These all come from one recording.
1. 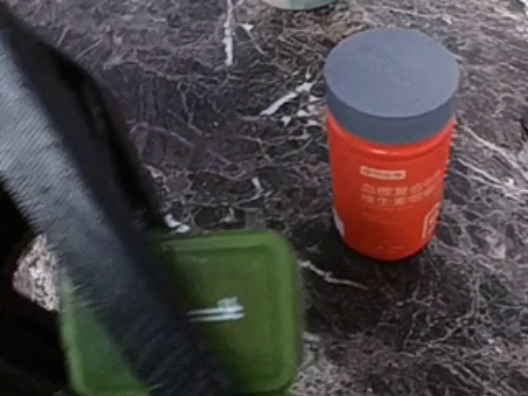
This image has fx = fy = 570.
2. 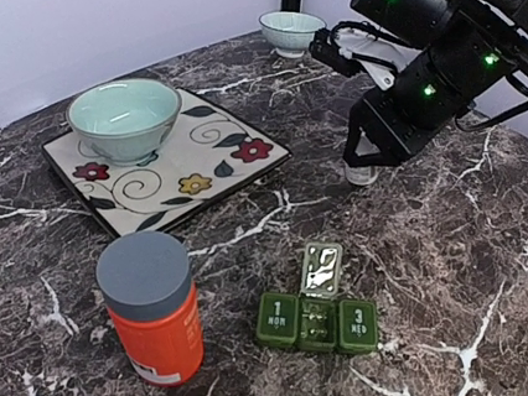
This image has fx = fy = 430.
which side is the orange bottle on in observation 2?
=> Left.
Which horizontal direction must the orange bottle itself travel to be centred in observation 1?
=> Left.
